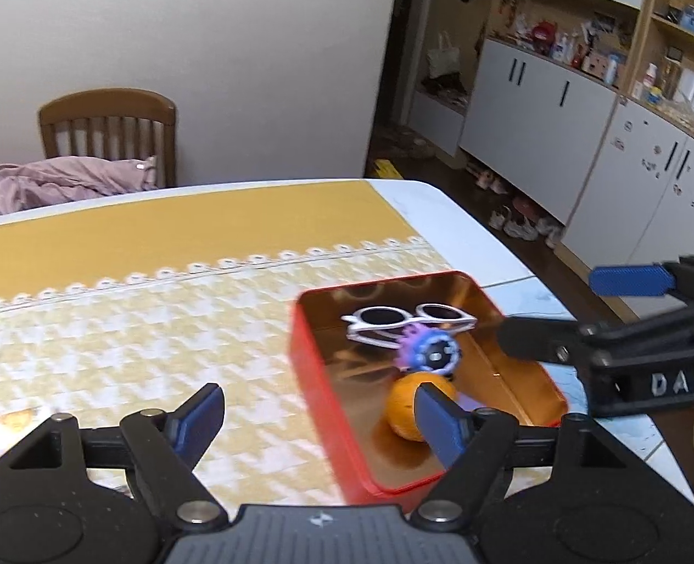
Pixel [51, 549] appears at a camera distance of 0.039m.
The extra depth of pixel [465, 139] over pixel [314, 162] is 1.175m.
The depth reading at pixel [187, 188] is 0.562m.
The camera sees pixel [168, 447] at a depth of 0.078m.
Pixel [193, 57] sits 0.983m from the camera.
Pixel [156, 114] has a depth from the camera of 0.877m.
